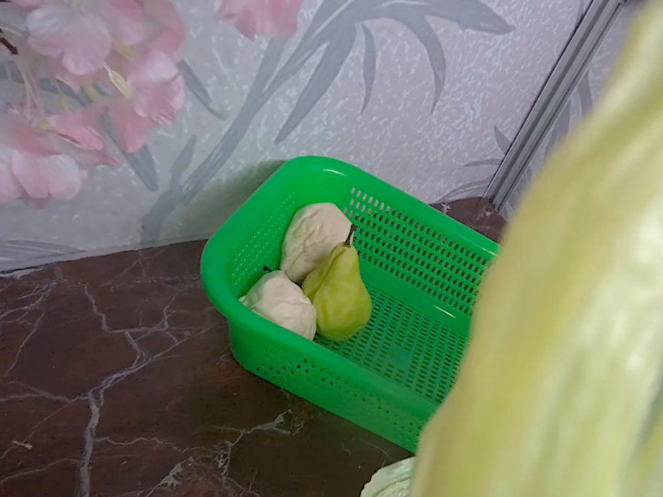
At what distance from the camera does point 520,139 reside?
0.85 meters

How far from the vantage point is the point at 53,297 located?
17.84 inches

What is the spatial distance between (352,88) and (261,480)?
411 mm

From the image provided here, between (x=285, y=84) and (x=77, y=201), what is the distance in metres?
0.22

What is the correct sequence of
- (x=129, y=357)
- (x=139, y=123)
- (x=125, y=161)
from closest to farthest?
(x=139, y=123) < (x=129, y=357) < (x=125, y=161)

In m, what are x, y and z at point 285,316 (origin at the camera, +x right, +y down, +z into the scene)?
(-0.036, 0.056, 0.423)

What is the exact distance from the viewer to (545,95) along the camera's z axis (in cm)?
80.2

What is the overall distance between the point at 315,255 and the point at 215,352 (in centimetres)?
13.3

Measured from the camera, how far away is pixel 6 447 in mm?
352

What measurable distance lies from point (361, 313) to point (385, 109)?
0.28 m

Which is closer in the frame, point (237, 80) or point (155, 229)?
point (237, 80)

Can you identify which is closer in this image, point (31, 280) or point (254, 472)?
point (254, 472)

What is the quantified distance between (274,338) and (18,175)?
0.19 m

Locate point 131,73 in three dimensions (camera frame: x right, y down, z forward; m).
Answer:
(-0.073, -0.059, 0.209)

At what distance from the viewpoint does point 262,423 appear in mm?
415

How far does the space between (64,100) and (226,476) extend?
0.889 feet

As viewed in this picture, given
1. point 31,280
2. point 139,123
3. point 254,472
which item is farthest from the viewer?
point 31,280

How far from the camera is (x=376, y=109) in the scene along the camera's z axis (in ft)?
2.08

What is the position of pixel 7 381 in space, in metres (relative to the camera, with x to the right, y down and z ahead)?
(-0.232, 0.094, 0.388)

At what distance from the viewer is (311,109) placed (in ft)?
1.91

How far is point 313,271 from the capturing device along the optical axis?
504 millimetres

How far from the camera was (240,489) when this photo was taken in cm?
37.0

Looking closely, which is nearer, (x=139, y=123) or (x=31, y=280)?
(x=139, y=123)
